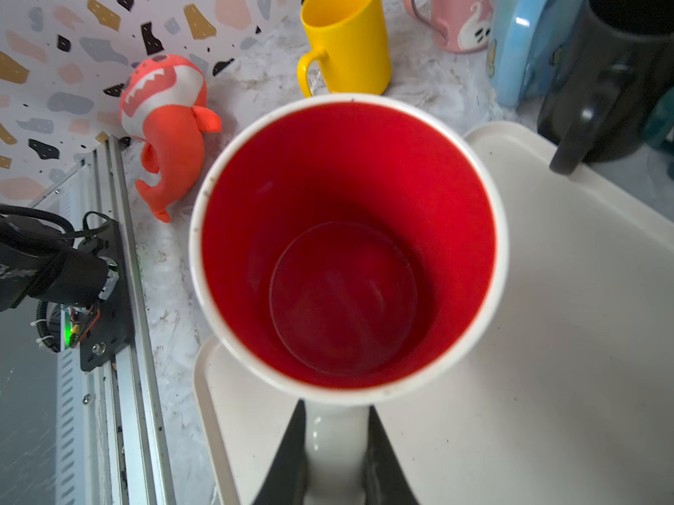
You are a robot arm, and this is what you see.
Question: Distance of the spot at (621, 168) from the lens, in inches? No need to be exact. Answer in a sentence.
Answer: Seen from the camera, the spot at (621, 168) lies at a depth of 9 in.

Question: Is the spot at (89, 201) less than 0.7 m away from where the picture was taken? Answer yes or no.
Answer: yes

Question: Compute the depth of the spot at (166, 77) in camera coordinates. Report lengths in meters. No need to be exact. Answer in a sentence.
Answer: The spot at (166, 77) has a depth from the camera of 0.37 m.

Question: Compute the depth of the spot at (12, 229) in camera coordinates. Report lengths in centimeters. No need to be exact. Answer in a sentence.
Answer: The distance between the lens and the spot at (12, 229) is 27 cm.

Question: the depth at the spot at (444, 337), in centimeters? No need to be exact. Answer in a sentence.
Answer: The spot at (444, 337) has a depth from the camera of 8 cm.

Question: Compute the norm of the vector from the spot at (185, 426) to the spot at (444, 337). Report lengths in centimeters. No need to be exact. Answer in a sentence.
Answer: In the real scene, the spot at (185, 426) and the spot at (444, 337) are separated by 29 cm, point to point.

